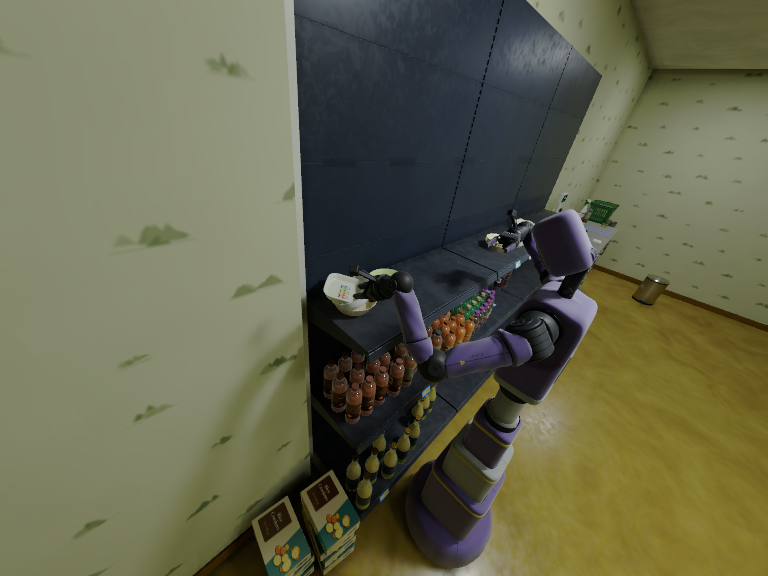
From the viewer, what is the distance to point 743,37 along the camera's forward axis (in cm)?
234.1

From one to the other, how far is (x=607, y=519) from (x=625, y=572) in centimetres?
22.5

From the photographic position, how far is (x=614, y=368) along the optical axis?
2.633 m

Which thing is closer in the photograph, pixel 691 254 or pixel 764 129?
pixel 764 129

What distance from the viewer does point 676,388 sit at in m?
2.504

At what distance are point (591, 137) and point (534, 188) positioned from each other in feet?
4.950

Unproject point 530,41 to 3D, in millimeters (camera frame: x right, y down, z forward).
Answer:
(680, -1143, 1260)

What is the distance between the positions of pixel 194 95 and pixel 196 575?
5.734 feet

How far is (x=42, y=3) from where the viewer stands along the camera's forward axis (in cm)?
34.2

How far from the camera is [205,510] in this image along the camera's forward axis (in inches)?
39.76

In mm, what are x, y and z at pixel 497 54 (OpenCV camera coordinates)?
(475, -977, 1136)

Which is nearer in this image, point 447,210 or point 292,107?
point 292,107

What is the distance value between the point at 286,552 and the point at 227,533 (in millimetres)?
298

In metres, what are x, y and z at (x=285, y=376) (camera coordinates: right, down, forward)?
(-0.357, 0.321, 0.985)

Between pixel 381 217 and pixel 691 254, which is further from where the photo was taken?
pixel 691 254

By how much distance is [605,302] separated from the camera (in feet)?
12.212

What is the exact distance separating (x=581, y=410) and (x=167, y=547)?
8.669 feet

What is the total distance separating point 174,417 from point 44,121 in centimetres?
69.5

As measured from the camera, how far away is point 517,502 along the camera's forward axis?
1.579 m

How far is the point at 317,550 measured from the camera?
1157 mm

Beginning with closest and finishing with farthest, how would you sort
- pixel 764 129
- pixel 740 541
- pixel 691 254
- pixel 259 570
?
pixel 259 570 → pixel 740 541 → pixel 764 129 → pixel 691 254

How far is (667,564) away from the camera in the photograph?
142.1 cm

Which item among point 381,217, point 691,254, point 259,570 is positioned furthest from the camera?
point 691,254
